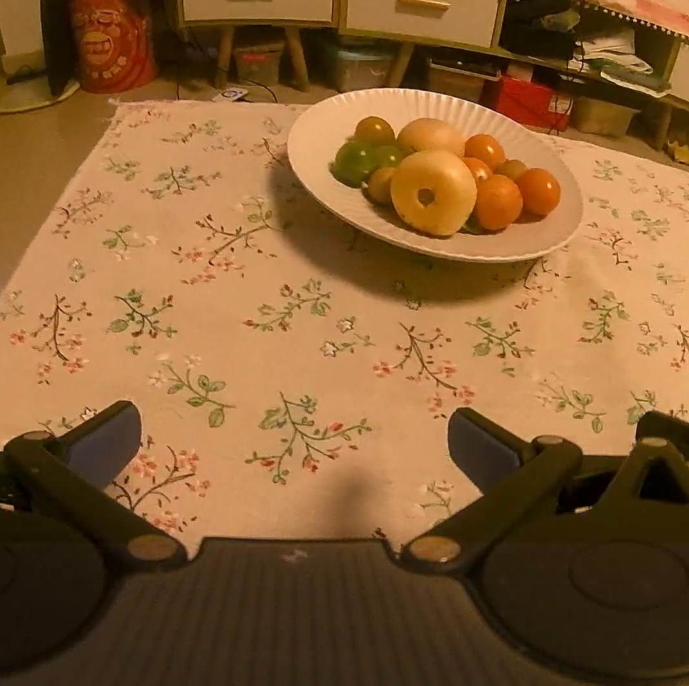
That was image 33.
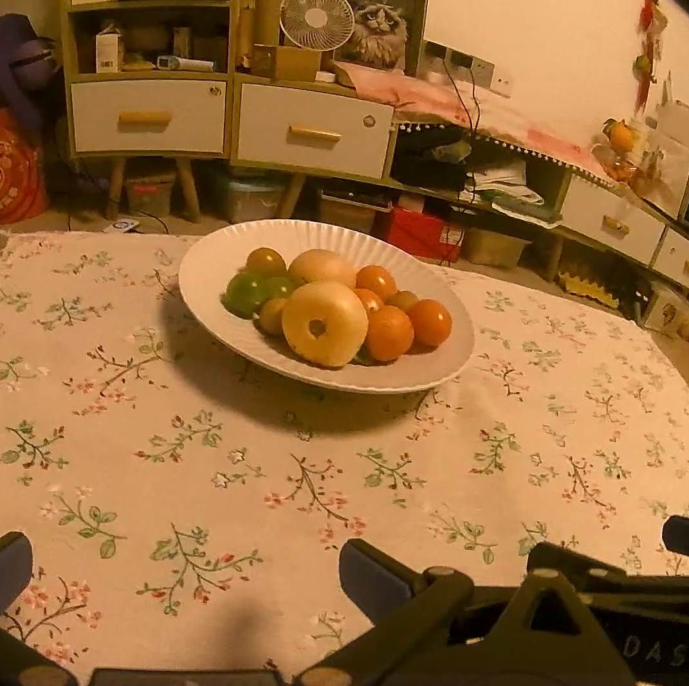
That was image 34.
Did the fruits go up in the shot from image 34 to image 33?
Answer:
Yes.
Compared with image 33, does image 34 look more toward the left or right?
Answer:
Right.
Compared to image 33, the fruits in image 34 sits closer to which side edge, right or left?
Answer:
Left.
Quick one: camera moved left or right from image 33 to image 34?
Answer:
Right.
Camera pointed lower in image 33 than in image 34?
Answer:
Yes.
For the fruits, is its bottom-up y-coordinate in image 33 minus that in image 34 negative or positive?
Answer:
Positive.
